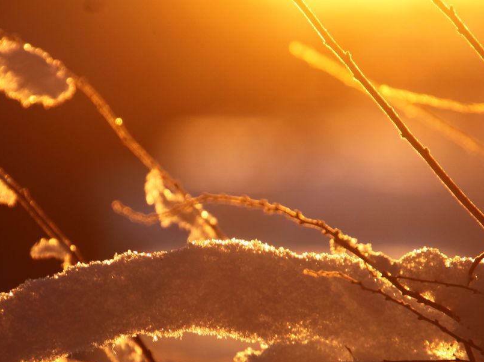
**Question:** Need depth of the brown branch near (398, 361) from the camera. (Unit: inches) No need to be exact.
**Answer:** 14 inches

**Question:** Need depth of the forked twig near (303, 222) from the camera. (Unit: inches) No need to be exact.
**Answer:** 17 inches

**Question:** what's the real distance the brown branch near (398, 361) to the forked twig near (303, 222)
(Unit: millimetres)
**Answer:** 85 millimetres

